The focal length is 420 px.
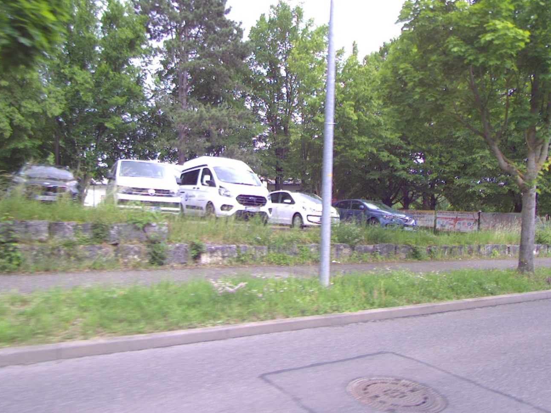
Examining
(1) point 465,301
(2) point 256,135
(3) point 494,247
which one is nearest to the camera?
(1) point 465,301

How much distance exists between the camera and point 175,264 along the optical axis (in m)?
9.64

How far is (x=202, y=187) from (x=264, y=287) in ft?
24.2

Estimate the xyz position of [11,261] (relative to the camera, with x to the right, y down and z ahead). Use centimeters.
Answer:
(-528, 105, 797)

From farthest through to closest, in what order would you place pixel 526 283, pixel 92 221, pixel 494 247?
pixel 494 247 → pixel 526 283 → pixel 92 221

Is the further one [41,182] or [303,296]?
[41,182]

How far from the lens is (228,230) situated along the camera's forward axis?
37.4 ft

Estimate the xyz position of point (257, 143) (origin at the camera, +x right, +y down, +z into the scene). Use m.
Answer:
(-1.52, -4.84, 33.73)

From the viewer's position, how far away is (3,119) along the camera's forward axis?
62.6 ft

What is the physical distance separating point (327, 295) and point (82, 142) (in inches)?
844

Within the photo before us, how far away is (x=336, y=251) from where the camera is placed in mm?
12791

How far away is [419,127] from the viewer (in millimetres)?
13188

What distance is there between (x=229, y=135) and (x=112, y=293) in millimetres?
23054

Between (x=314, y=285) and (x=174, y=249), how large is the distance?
416 cm

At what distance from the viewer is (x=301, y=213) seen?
46.8 ft

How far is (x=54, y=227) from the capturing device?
347 inches

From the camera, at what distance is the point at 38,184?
924cm

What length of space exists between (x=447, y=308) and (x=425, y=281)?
2.42 feet

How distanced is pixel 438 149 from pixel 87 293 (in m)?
29.1

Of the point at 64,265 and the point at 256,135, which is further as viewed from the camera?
the point at 256,135

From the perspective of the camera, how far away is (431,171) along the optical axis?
1167 inches

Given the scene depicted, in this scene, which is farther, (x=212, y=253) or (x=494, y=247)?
(x=494, y=247)

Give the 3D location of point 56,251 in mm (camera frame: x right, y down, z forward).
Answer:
(-4665, 914, 8573)
